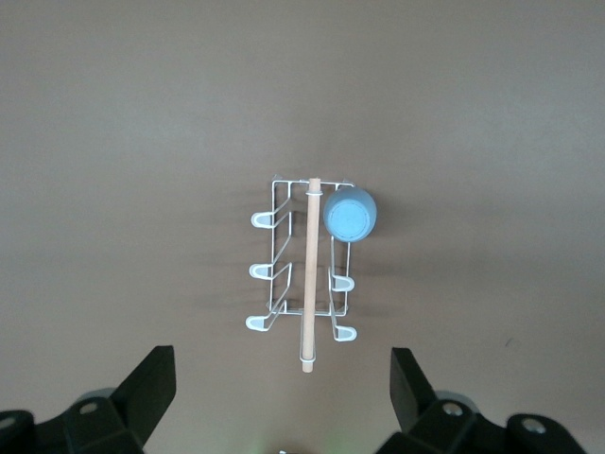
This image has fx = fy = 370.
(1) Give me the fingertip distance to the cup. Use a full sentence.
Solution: Measured from the fingertips, the cup is 30.5 cm away.
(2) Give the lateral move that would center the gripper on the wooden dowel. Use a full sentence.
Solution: Taken left-right from the claw, the wooden dowel is located 1.4 cm to the right.
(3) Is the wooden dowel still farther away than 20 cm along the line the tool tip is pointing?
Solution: yes
